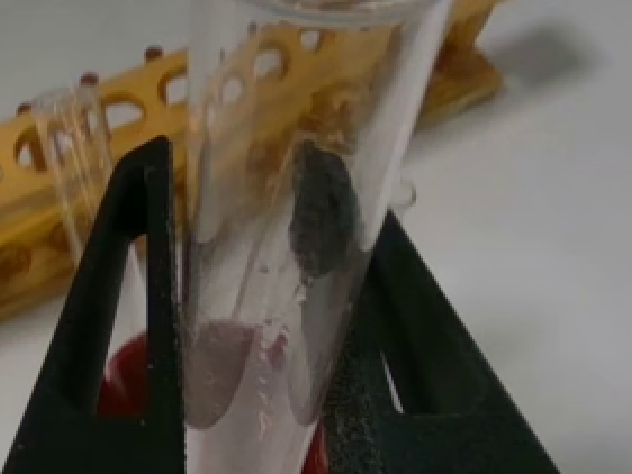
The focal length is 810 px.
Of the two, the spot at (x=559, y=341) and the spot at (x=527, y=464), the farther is the spot at (x=559, y=341).
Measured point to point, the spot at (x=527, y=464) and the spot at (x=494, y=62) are 381 millimeters apart.
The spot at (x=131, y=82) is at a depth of 304 millimeters.
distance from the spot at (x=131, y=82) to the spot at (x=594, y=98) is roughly 244 millimeters
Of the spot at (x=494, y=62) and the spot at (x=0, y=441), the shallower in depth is the spot at (x=0, y=441).
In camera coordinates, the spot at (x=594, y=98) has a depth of 432 millimeters.
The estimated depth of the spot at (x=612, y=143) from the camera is 420 millimeters.
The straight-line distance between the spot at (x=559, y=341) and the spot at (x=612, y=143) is 109 millimeters.
